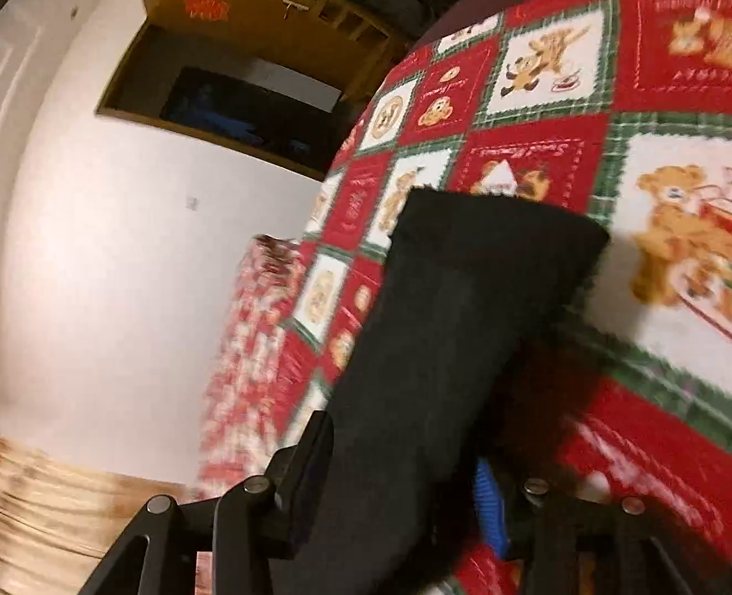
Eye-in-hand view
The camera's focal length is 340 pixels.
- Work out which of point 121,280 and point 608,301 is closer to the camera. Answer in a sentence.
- The nearer one is point 608,301.
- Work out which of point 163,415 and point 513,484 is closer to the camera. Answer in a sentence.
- The nearer one is point 513,484.
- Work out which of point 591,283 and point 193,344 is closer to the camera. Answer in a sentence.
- The nearer one is point 591,283.
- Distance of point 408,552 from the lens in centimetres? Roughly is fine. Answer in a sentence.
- I'd say 11 centimetres.
